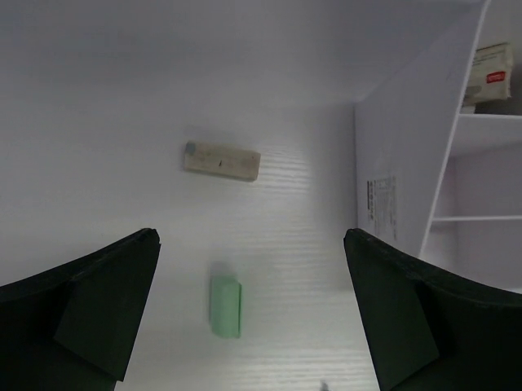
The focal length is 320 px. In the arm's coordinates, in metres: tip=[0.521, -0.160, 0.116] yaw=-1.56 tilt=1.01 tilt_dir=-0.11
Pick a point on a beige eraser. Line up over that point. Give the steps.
Beige eraser: at (216, 159)
Spot straight below the gripper: (233, 234)
Gap right in the picture ≈ -0.013 m
Gap up in the picture ≈ 0.054 m
Picture right, in the arm's axes = (cos(yaw), sin(yaw)) = (cos(-1.56), sin(-1.56)) = (0.011, -1.000)
Picture up, in the arm's axes = (-sin(yaw), cos(yaw)) = (1.000, 0.011)
Move = gap right × picture right + gap up × picture up = -0.013 × (0.011, -1.000) + 0.054 × (1.000, 0.011) = (0.054, 0.014) m
Goal = tip + move = (0.521, -0.160) + (0.054, 0.014) = (0.575, -0.146) m
Length of the move = √(0.054² + 0.014²) = 0.056 m
Lined up already (within 0.02 m)? 0.056 ≥ 0.02, so no
